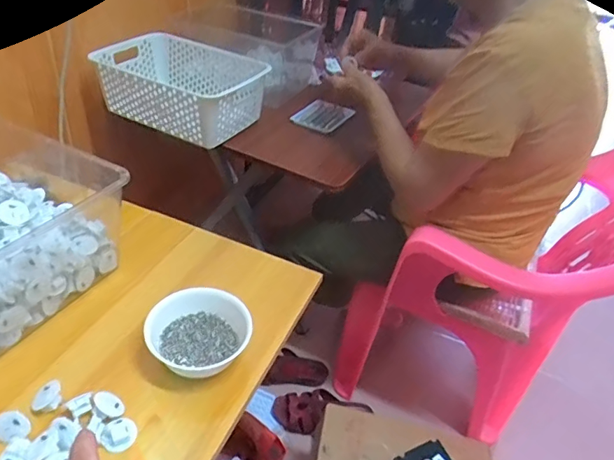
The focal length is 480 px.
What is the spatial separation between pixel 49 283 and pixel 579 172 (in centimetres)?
82.6

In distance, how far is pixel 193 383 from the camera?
0.531 metres

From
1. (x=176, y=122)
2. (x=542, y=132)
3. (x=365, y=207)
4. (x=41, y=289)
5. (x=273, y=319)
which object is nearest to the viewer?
(x=41, y=289)

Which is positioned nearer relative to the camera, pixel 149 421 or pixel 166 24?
pixel 149 421

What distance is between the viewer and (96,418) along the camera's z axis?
0.457 meters

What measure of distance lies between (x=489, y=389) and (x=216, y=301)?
0.692 metres

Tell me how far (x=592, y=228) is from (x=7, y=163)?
3.417 feet

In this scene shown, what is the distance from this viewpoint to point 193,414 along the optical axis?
1.646ft

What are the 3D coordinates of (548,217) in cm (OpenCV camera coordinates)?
(40.3, -2.0, 81.7)

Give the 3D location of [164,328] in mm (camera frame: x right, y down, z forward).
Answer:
(-166, 115, 551)

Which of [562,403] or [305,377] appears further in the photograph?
[562,403]

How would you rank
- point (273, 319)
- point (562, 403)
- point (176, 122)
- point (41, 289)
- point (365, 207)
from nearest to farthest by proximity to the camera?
point (41, 289), point (273, 319), point (176, 122), point (365, 207), point (562, 403)

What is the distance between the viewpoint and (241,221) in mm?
1106

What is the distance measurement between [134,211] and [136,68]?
1.336ft

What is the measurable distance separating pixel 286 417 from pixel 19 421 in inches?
25.72

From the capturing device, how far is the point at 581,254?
3.277 feet

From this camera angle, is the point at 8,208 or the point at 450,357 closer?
the point at 8,208

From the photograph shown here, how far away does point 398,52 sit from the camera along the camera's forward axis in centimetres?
108.8

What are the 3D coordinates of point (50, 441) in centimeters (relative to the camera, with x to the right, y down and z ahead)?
(-24.0, 19.8, 43.9)

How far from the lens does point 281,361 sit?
1.116 metres

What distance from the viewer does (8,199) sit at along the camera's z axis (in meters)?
0.571

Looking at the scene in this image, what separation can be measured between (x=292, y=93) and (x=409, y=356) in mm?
717

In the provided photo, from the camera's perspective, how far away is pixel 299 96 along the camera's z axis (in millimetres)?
1165
